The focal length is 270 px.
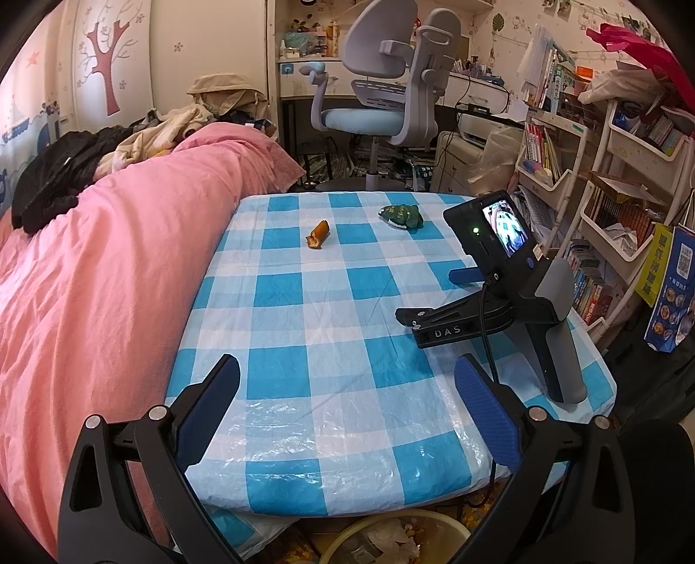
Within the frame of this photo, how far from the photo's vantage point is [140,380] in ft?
0.583

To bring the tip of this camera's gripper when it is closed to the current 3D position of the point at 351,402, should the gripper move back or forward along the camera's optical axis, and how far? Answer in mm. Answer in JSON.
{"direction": "forward", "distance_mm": 79}

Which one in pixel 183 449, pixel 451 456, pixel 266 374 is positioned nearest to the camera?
pixel 183 449

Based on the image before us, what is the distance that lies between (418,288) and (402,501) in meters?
0.238

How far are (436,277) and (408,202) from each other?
8.53 inches

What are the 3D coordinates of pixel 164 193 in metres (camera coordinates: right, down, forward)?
(-0.336, -0.166, 0.393)

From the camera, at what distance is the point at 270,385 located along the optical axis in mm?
217

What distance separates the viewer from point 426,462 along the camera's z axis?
16.6cm

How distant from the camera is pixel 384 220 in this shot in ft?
1.437

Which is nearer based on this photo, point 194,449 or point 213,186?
point 194,449

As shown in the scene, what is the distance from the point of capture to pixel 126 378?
166mm

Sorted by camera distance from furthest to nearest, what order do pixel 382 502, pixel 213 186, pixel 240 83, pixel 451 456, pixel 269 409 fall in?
pixel 240 83, pixel 213 186, pixel 269 409, pixel 451 456, pixel 382 502

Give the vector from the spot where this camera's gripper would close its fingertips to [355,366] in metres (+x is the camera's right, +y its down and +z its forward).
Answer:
(0.010, 0.042, 0.107)

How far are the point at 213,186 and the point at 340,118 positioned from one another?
50.9cm

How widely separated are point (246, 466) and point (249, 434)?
28 millimetres

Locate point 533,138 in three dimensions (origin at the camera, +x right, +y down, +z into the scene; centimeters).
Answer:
(72.9, -56.3, 73.2)

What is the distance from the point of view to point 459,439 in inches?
7.05

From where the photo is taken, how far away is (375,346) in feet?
0.838

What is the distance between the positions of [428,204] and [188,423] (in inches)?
20.18

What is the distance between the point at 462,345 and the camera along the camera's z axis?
0.254 meters

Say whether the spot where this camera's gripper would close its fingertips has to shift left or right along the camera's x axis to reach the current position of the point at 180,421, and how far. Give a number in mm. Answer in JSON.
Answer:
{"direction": "left", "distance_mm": 52}

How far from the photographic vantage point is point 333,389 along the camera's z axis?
0.717 ft

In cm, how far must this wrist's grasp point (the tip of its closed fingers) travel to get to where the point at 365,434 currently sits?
10.3

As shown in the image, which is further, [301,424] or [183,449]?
[301,424]

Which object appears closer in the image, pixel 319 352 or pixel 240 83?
pixel 319 352

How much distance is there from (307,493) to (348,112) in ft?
2.942

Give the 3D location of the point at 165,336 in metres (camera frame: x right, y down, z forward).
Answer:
(-0.185, 0.054, 0.225)
